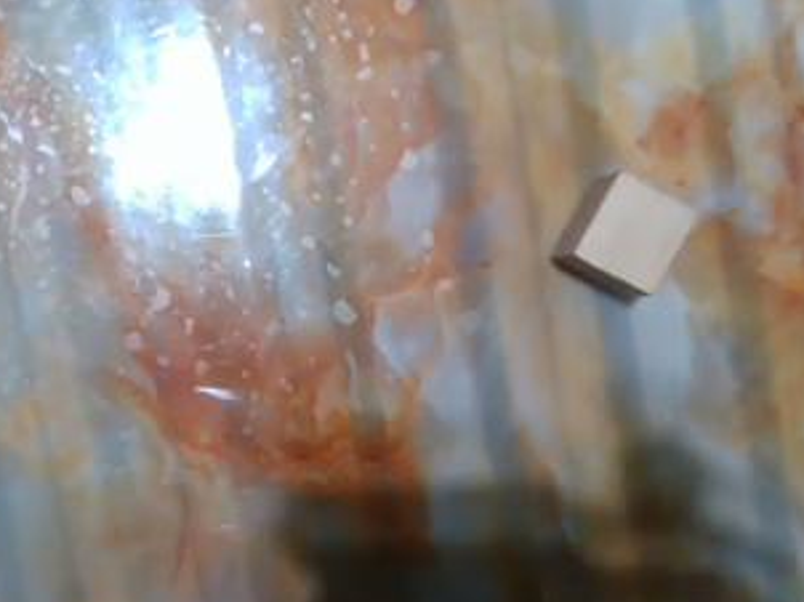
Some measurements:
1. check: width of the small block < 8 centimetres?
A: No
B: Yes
B
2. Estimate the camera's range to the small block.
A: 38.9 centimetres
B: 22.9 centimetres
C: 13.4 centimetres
A
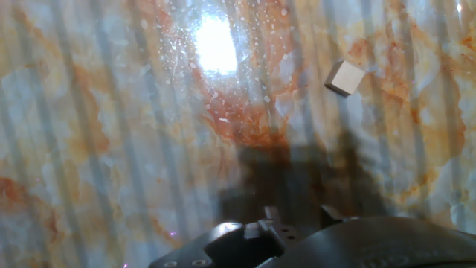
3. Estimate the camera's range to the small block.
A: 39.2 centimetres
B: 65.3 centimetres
A
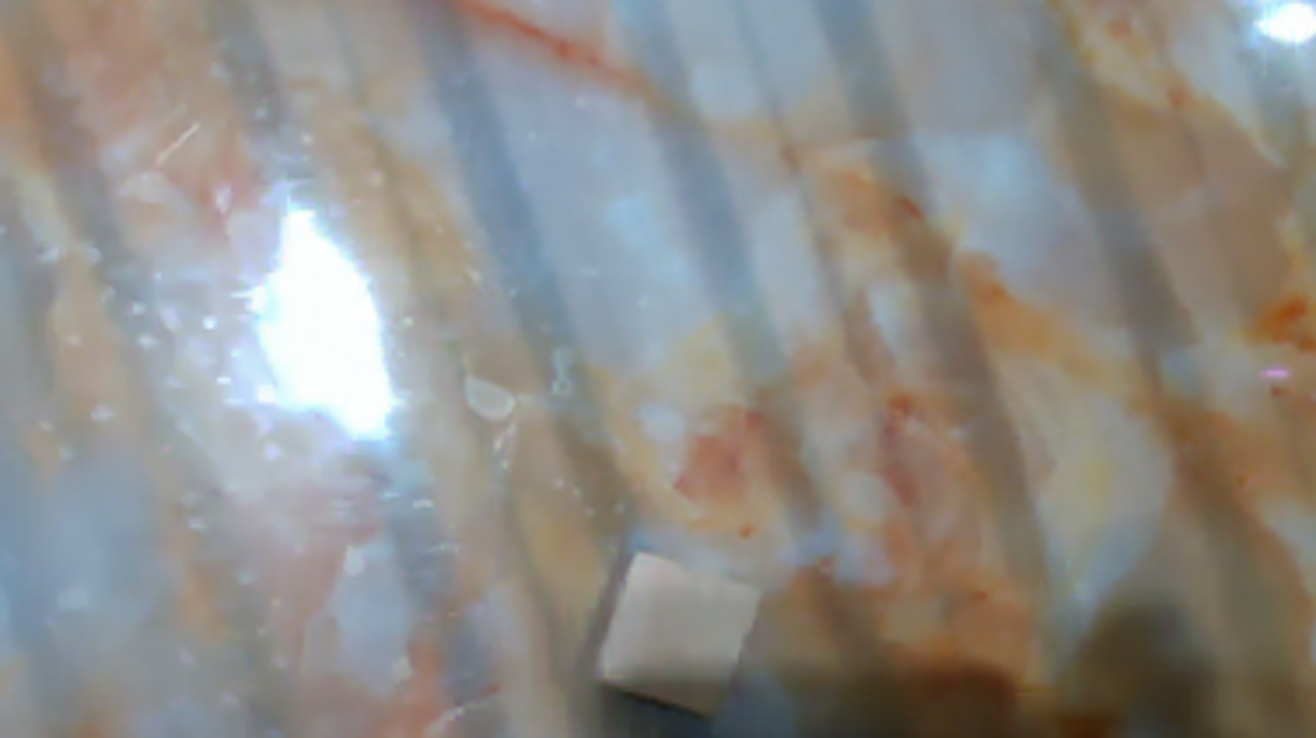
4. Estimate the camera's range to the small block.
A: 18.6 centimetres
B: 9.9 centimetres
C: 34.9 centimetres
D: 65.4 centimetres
C
